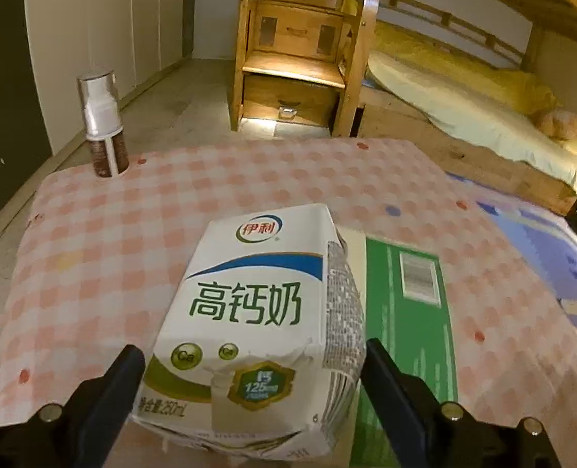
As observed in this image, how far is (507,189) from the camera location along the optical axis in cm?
133.7

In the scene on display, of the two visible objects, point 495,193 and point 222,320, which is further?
point 495,193

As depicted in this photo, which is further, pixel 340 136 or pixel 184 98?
pixel 184 98

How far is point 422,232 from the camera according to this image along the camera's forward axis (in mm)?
253

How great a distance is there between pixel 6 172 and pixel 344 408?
1066 mm

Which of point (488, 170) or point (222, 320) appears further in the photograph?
point (488, 170)

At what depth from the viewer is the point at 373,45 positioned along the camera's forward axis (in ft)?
5.500

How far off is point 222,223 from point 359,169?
0.193m

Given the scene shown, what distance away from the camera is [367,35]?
0.979 metres

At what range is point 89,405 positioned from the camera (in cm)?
6.3

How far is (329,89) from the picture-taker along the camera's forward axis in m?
1.256

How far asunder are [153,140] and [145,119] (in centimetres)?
24.9

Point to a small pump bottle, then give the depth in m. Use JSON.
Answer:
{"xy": [104, 126], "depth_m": 0.213}

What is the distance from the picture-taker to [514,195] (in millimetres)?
1351

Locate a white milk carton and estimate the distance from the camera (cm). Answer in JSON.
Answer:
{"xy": [252, 326], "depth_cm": 11.3}

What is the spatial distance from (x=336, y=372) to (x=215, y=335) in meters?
0.047

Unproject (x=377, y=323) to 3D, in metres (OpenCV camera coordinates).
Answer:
(0.044, 0.043, 0.147)

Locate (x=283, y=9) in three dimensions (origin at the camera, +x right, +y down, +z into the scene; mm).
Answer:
(13, -1052, 1206)

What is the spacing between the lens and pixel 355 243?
0.186m
